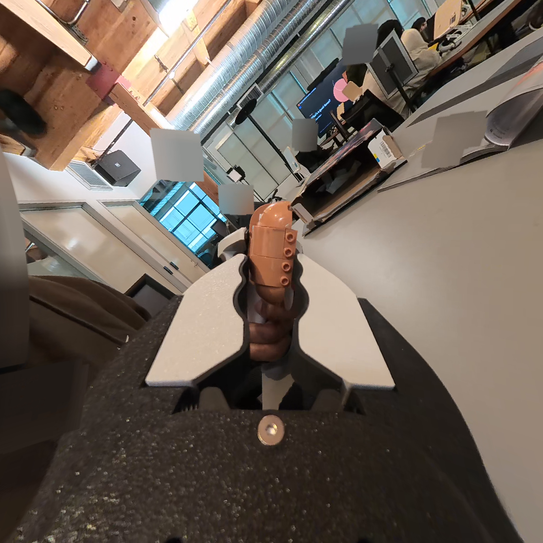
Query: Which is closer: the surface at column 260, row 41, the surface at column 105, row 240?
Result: The surface at column 105, row 240, by the look of it.
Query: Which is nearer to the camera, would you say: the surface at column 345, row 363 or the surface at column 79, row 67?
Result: The surface at column 345, row 363 is in front.
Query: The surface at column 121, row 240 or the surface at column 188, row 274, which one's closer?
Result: It's the surface at column 121, row 240.
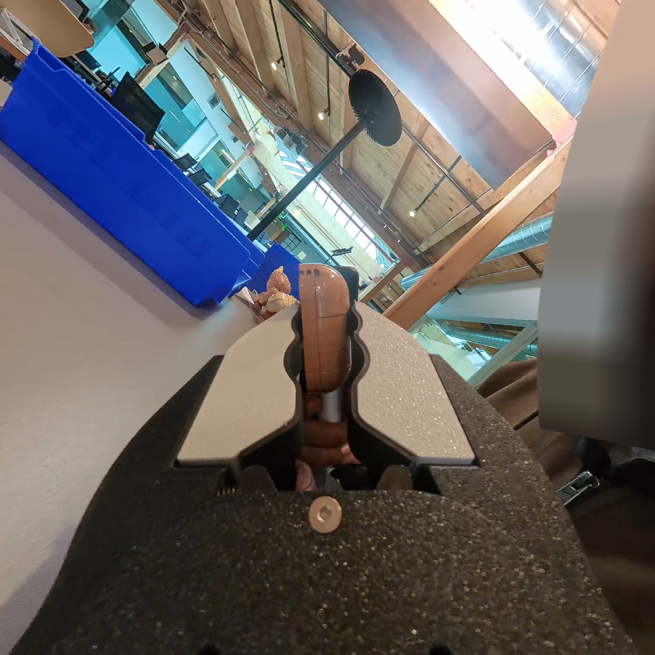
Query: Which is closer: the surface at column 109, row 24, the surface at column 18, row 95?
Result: The surface at column 18, row 95, by the look of it.
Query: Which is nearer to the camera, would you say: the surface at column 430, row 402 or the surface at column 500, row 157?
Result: The surface at column 430, row 402 is in front.
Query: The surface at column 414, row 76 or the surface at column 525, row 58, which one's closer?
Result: It's the surface at column 525, row 58.
